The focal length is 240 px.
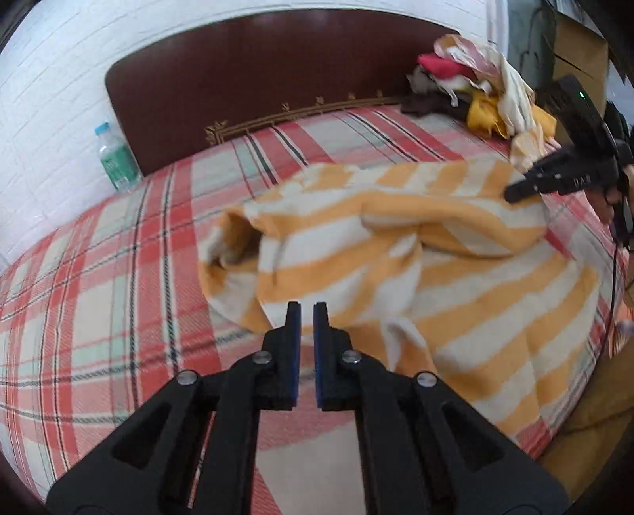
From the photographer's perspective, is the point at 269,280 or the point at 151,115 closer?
the point at 269,280

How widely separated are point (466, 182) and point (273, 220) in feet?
0.639

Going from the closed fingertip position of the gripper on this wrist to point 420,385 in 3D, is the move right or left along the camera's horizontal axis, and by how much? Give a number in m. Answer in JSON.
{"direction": "right", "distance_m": 0.036}

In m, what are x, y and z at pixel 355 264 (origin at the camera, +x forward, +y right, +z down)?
(0.165, 0.033, 0.010)

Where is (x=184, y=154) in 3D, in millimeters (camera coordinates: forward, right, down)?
(417, -248, -190)

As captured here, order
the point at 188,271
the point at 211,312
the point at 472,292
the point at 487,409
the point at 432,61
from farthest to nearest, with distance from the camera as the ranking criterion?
the point at 432,61 > the point at 188,271 > the point at 211,312 > the point at 472,292 > the point at 487,409

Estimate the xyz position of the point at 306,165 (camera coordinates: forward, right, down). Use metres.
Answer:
(0.318, -0.002, -0.114)

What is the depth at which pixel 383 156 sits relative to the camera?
1.059ft

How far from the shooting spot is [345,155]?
0.330 m

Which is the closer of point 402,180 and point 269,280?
point 269,280

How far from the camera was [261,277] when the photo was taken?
0.172 meters

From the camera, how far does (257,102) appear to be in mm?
403

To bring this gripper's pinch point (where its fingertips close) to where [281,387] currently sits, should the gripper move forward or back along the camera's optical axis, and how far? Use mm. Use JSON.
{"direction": "back", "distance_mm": 61}

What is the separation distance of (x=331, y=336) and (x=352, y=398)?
30 millimetres

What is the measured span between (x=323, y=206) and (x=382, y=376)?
0.142 metres

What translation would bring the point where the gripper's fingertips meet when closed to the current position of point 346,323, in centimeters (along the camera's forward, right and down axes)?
(1.6, 2.4, 1.1)

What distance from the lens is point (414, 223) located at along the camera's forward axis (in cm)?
17.4

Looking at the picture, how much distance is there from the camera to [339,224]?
17.4 centimetres

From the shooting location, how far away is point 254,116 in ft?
1.380

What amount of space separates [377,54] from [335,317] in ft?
1.793

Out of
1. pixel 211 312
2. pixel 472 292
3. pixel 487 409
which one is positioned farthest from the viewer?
pixel 211 312

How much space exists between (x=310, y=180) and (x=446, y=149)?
0.263 metres

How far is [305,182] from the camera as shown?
0.760ft

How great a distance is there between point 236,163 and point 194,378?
0.336 m

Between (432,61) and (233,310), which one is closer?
(233,310)

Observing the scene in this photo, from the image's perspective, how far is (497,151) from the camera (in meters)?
0.325

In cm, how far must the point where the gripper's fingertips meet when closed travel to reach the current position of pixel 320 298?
3.0
